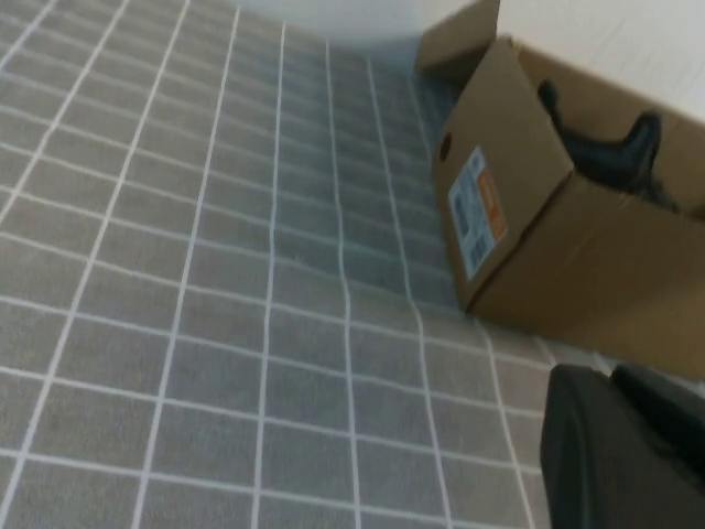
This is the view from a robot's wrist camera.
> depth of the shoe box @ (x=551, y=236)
39.8 cm
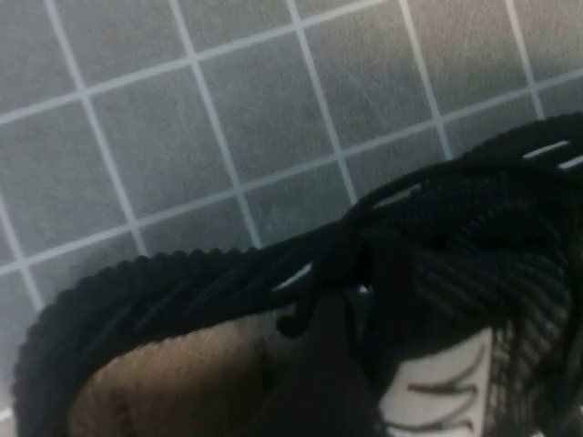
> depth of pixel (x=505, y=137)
20.4 cm
